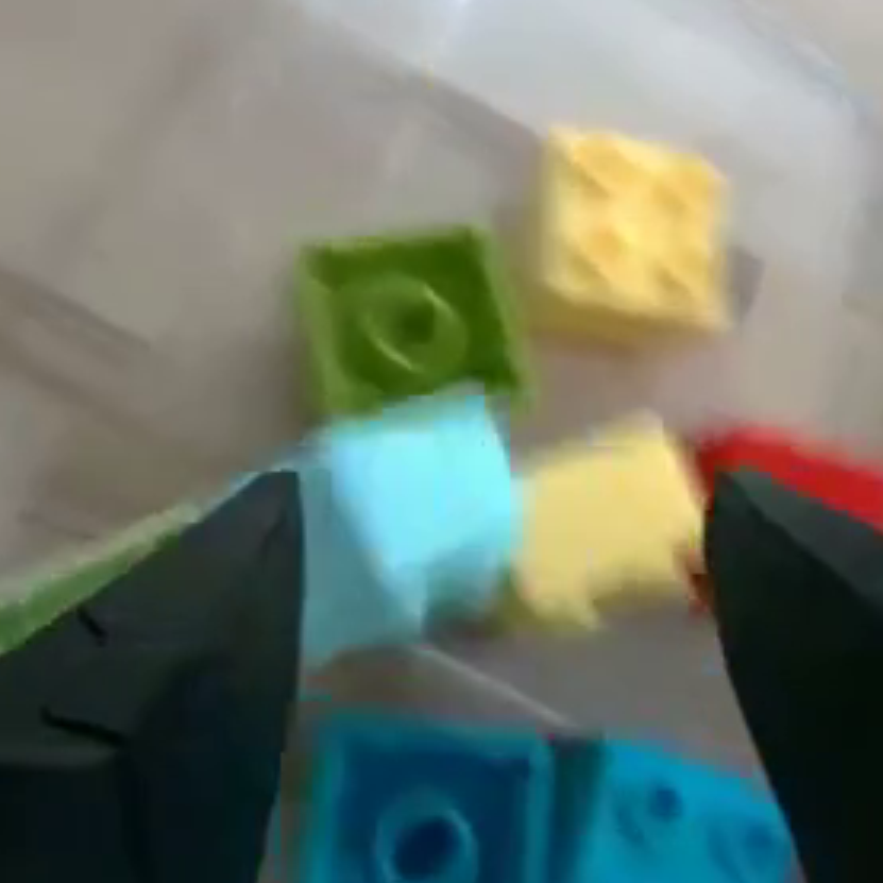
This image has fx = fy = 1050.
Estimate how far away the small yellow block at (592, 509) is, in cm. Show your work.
Actual span ~ 2.4 cm
Endpoints: (571, 443), (619, 592)
Span in the image = sqrt((619 - 571)**2 + (592 - 443)**2) = 157 px
Depth = focal length * actual span / span in the image = 1050 * 2.4 / 157 = 16.1 cm
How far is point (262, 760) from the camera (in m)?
0.09
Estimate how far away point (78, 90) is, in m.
0.19
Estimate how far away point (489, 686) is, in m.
0.18
